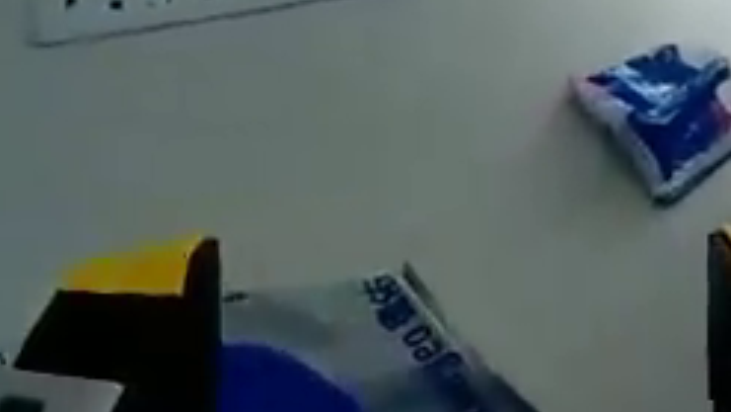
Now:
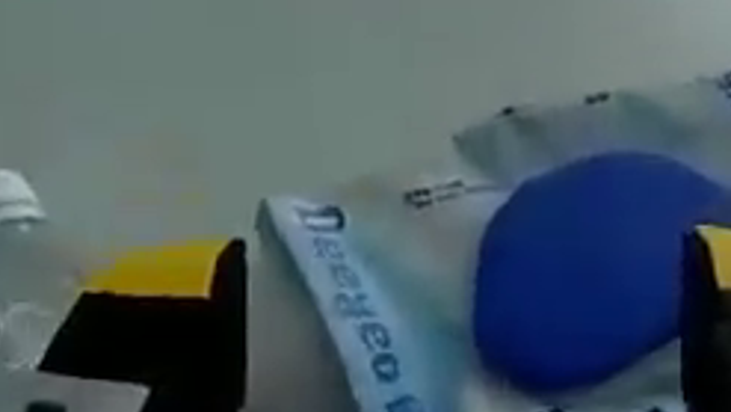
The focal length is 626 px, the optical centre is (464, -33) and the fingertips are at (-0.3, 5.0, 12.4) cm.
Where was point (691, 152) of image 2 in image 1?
[317, 352]
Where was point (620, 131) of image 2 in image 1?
[253, 327]
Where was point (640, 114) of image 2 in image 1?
[277, 312]
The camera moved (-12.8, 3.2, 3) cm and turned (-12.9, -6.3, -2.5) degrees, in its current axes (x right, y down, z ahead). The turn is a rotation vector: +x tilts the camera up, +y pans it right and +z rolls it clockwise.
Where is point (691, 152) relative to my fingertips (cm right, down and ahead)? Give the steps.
Match in image 1: (317, 352)
Lens distortion: too large to triangulate
Estimated depth ≈ 22.1 cm
Right of the camera ≈ 8.7 cm
Down from the camera ≈ 7.1 cm
Offset = (right, down, depth) − fingertips = (8.7, 7.1, 22.1) − (-0.3, 5.0, 12.4) = (9.0, 2.1, 9.7) cm
Is that point where the fingertips would close? no
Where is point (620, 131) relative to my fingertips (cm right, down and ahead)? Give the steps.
Match in image 1: (253, 327)
Lens distortion: too large to triangulate
Estimated depth ≈ 22.4 cm
Right of the camera ≈ 5.8 cm
Down from the camera ≈ 6.2 cm
Offset = (right, down, depth) − fingertips = (5.8, 6.2, 22.4) − (-0.3, 5.0, 12.4) = (6.1, 1.2, 10.0) cm
Is that point where the fingertips would close? no
